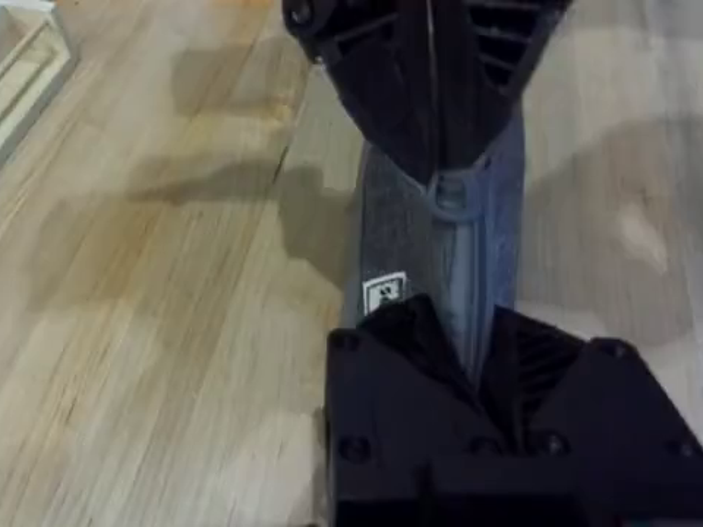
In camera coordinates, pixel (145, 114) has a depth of 13.2 inches.
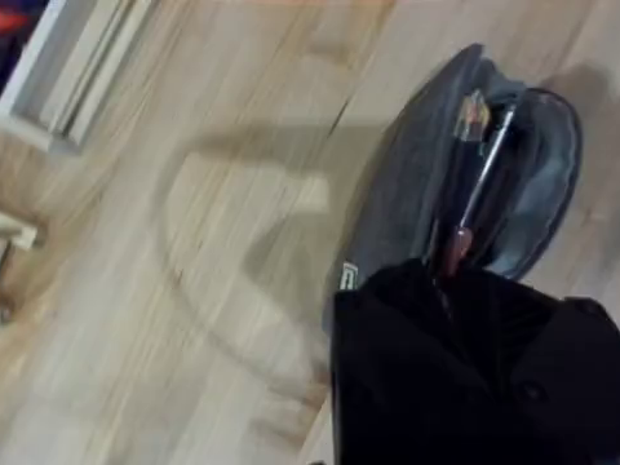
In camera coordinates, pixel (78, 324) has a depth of 14.8 inches.
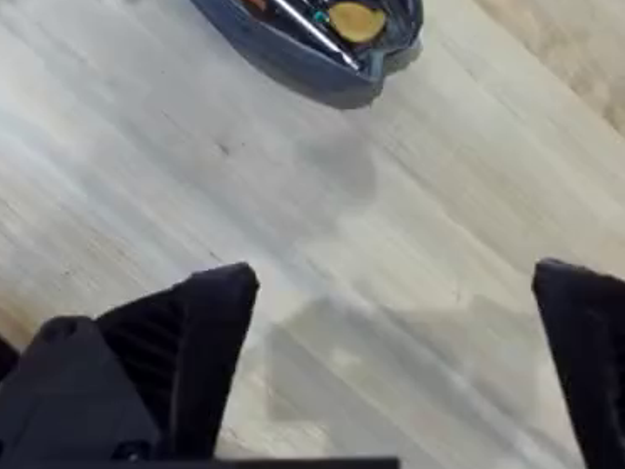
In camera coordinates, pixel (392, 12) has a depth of 16.6 inches.
